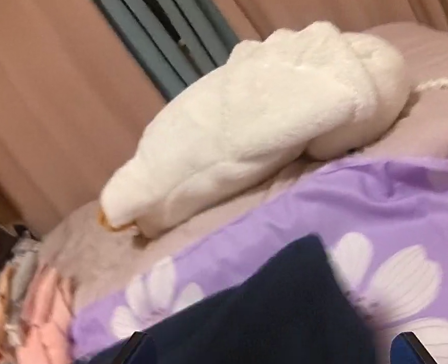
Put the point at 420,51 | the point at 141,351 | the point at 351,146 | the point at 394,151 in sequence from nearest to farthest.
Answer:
the point at 141,351
the point at 394,151
the point at 351,146
the point at 420,51

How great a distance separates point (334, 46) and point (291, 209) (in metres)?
0.21

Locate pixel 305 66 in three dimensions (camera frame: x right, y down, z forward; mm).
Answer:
(93, -145, 362)

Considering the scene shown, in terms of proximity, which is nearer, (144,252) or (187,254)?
(187,254)

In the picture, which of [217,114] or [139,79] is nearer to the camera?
[217,114]

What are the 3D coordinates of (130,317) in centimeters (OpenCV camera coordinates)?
(-15.3, 20.2, 44.4)

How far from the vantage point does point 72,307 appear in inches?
22.78

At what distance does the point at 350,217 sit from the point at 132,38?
3.192 feet

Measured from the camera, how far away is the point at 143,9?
0.94 metres

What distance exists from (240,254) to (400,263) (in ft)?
0.61

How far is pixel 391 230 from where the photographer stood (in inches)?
11.27

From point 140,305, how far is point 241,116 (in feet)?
1.01

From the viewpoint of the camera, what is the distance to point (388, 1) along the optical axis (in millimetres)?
843

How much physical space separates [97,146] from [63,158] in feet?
0.58

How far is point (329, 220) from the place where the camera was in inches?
12.96

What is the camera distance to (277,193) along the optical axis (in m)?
0.39

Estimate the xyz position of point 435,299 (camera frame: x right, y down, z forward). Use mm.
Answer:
(170, 89, 199)

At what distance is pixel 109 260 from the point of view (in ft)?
2.07

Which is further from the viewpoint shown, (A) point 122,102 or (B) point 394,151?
(A) point 122,102

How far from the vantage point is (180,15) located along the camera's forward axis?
3.118 ft

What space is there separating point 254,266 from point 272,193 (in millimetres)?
96

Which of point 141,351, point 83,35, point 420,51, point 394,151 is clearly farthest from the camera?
point 83,35

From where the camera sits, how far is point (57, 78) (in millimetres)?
1052
